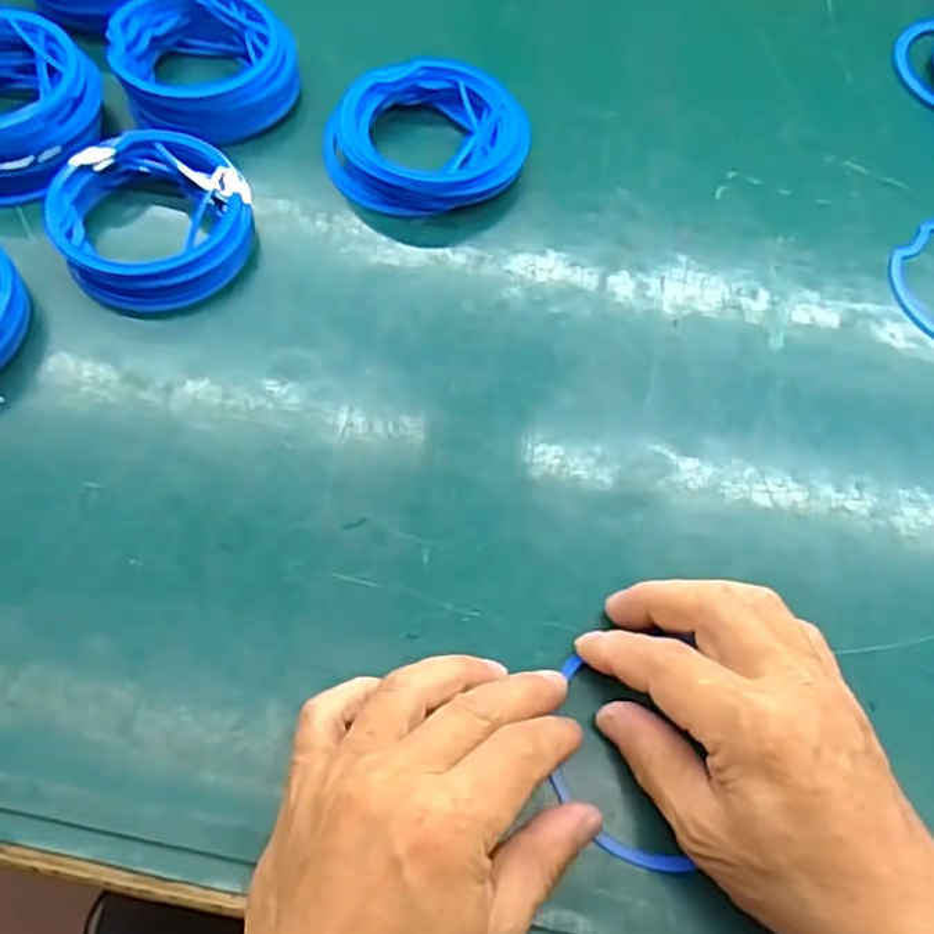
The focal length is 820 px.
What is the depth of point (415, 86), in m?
0.448
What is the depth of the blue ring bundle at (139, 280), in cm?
42.3
